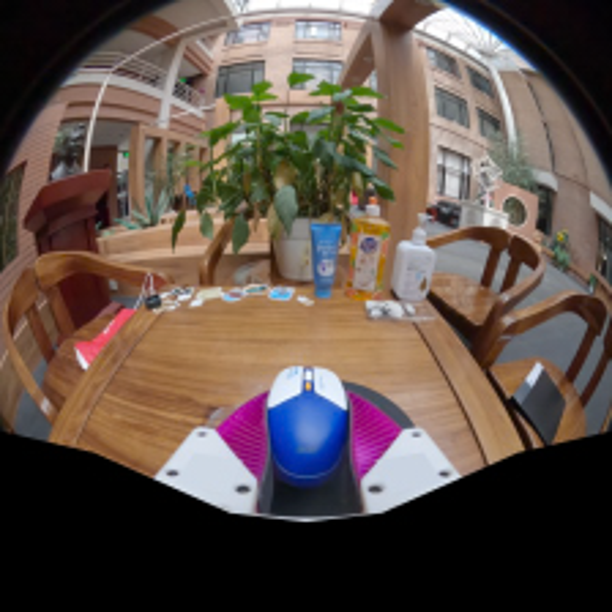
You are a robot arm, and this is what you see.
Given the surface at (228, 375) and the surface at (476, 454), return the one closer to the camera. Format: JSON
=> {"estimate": "surface at (476, 454)"}
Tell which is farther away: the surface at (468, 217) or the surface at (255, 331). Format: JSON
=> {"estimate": "surface at (468, 217)"}
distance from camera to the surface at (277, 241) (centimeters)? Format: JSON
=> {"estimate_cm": 94.3}
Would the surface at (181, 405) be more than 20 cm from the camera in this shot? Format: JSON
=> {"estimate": true}
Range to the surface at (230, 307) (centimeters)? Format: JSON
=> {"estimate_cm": 47.7}
